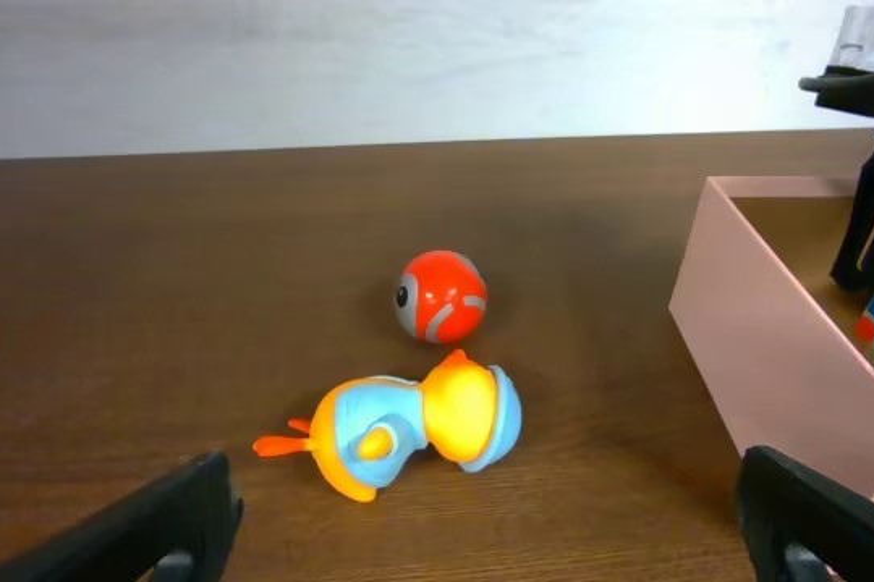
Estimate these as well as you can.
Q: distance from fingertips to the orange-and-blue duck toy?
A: 6.0 inches.
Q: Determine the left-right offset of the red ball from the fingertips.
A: Left 1.2 inches.
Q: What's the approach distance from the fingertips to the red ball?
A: 8.2 inches.
